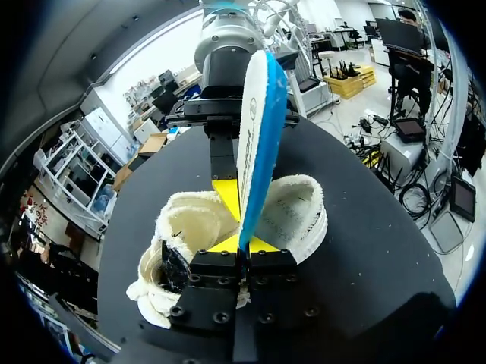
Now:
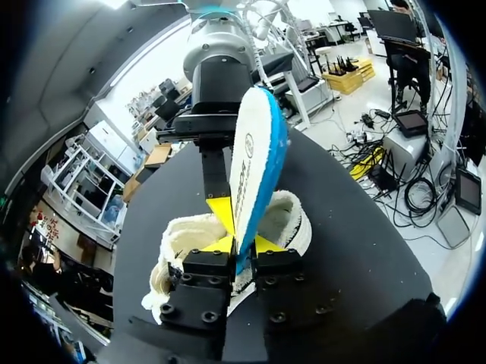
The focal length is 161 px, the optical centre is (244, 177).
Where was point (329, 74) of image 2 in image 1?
[330, 77]
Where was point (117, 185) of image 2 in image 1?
[108, 174]
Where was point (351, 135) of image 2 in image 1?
[349, 138]
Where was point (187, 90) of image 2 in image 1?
[186, 83]
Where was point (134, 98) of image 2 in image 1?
[133, 88]
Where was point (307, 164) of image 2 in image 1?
[317, 149]
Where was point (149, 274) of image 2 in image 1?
[138, 259]
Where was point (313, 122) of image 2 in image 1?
hidden
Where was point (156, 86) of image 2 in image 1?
[155, 77]
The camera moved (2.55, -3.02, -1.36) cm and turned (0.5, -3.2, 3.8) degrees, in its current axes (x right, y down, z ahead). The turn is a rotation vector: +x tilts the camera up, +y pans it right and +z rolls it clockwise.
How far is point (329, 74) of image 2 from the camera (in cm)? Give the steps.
Same point in image 1: (330, 77)
Lens distortion: too large to triangulate
Estimated depth: about 147.2 cm
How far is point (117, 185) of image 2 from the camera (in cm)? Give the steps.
Same point in image 1: (108, 174)
Lens distortion: too large to triangulate
Estimated depth: about 275.4 cm
